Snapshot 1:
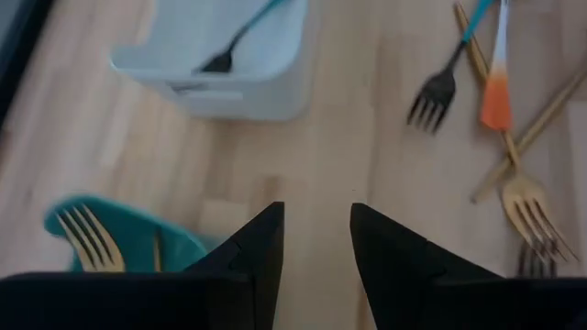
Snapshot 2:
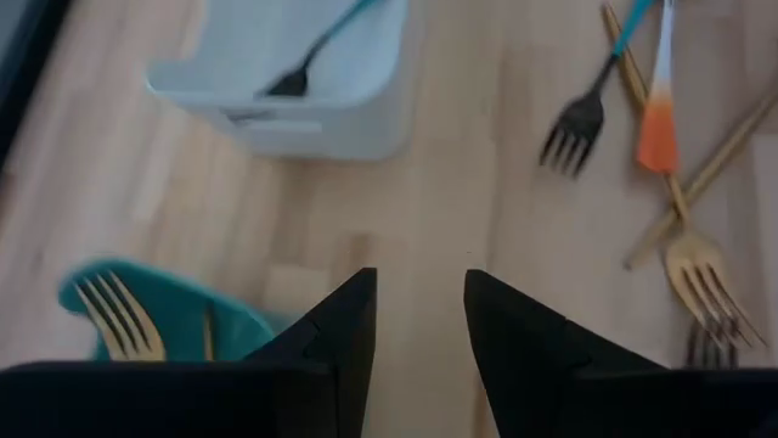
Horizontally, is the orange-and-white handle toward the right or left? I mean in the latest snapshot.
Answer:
Right.
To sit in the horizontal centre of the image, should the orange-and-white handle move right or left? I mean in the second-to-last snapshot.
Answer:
Left.
